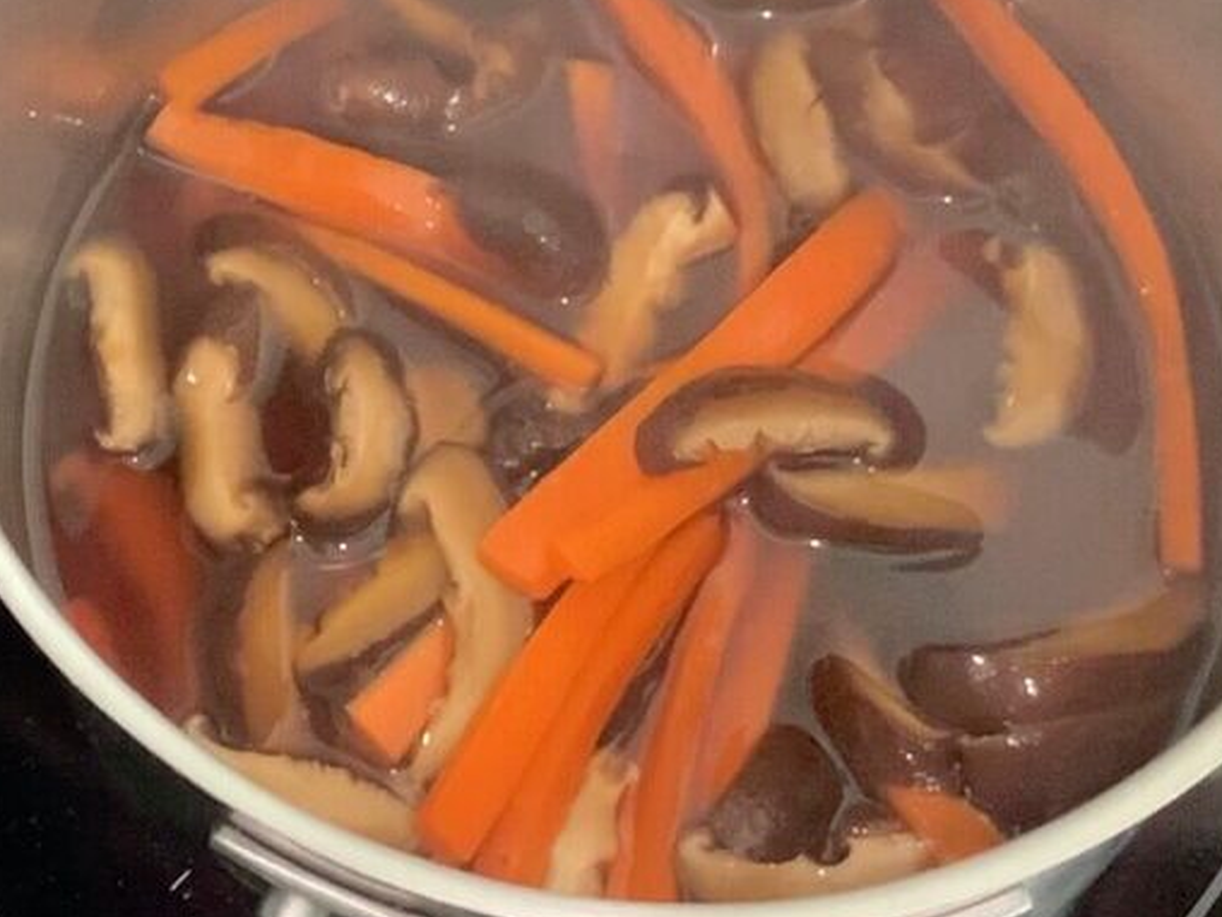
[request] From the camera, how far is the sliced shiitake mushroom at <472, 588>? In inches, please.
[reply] 19.5 inches
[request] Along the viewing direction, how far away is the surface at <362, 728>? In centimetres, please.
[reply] 48.8 centimetres
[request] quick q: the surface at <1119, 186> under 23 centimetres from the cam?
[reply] No
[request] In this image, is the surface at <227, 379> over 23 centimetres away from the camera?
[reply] Yes
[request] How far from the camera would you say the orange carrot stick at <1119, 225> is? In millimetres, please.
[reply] 529 millimetres
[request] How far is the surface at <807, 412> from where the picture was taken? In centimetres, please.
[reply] 50.2 centimetres
